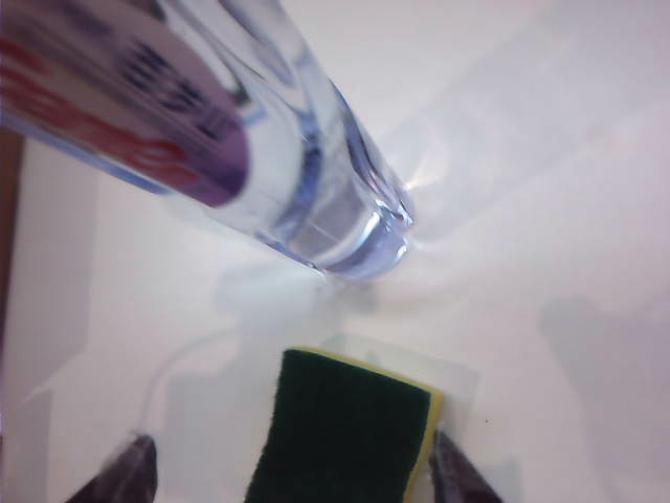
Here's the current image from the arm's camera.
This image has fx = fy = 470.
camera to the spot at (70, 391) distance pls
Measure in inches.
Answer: 11.7
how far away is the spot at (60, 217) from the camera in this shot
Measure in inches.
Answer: 13.2
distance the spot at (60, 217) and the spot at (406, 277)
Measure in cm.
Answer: 25.3
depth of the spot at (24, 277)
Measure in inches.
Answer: 13.2
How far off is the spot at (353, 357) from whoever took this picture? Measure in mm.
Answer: 237
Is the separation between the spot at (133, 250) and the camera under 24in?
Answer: Yes.
